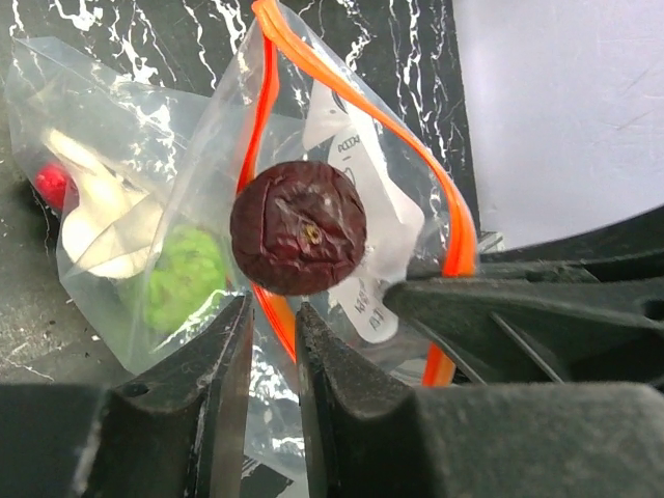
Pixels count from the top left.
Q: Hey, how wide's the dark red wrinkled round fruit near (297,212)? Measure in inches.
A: 1.8
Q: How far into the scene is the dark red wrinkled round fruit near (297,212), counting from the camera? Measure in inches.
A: 5.9
